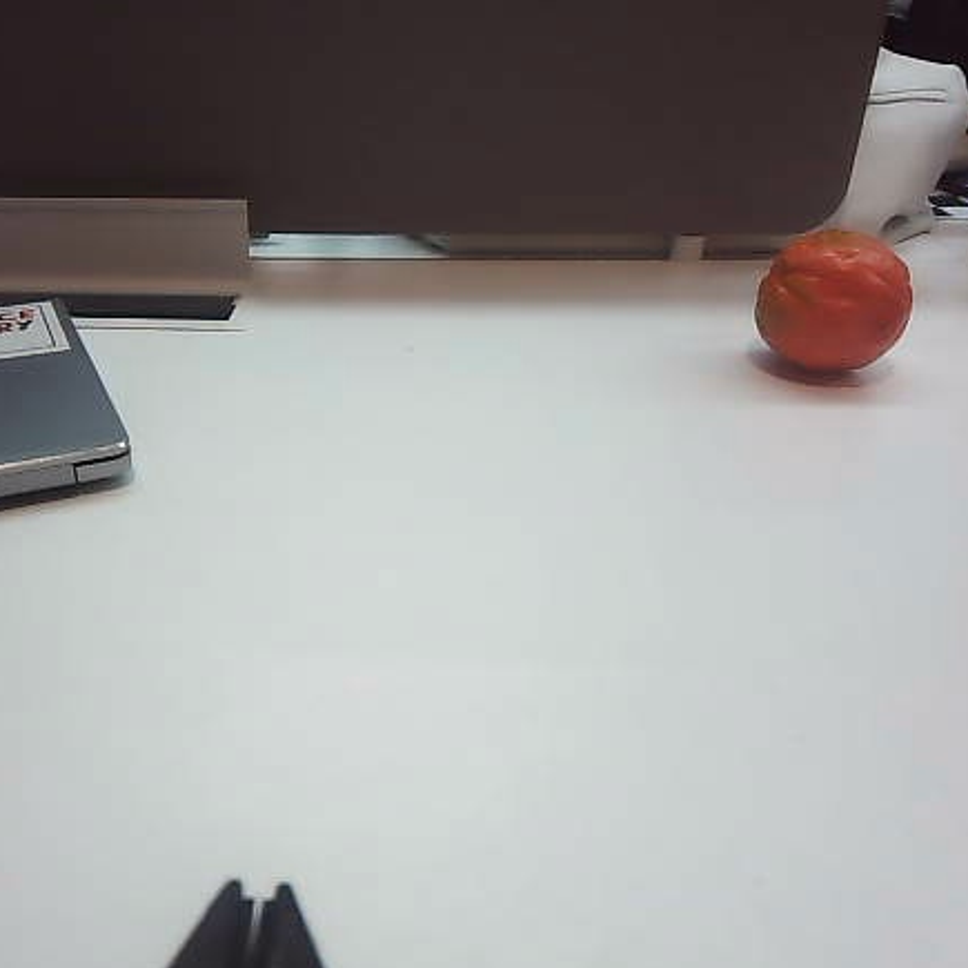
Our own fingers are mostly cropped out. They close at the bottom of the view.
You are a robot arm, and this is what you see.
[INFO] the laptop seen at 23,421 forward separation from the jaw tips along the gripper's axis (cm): 37
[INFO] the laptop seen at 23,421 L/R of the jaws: left
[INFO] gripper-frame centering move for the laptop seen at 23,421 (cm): 16 to the left, then 13 down
